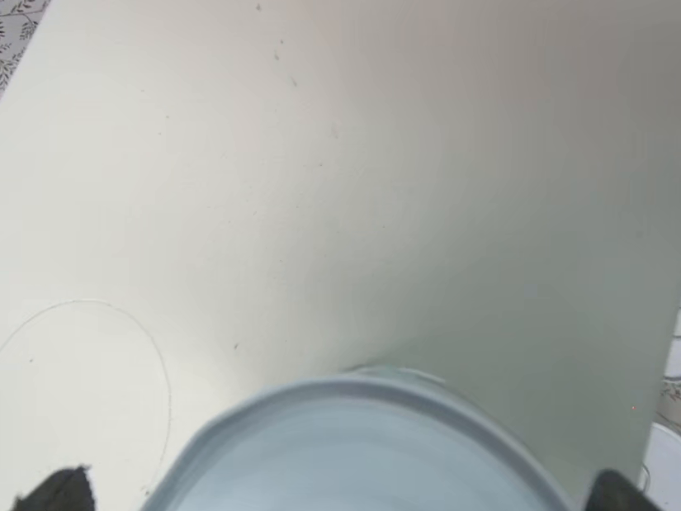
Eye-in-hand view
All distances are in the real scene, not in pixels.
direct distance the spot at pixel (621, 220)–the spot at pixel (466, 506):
9.1 cm
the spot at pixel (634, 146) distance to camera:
14.3 cm
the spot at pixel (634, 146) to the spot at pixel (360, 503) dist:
11.2 cm
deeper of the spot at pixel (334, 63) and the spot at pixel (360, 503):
the spot at pixel (334, 63)
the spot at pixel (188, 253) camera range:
16.1 cm
